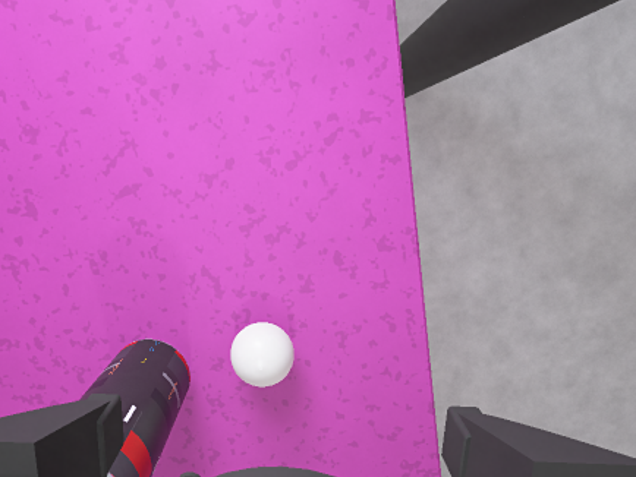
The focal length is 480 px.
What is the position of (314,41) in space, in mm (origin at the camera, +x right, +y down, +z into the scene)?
(-3, -112, 283)

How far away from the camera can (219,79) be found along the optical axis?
282 mm

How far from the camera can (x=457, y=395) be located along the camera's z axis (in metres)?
1.170

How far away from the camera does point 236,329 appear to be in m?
0.310

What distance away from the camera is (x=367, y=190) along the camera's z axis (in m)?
0.300

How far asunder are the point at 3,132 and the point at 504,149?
0.993 metres

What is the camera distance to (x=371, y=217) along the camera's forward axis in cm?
30.3

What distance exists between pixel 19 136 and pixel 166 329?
0.488 ft

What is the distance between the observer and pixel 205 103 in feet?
0.932

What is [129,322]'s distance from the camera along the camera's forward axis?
0.304 meters

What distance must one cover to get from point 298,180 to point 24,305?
0.198m

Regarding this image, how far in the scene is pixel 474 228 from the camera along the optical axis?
43.27 inches

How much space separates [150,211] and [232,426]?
15.8 centimetres

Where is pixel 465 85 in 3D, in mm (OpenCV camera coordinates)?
(300, -313, 1044)

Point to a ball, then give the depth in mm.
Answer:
(263, 354), 274 mm
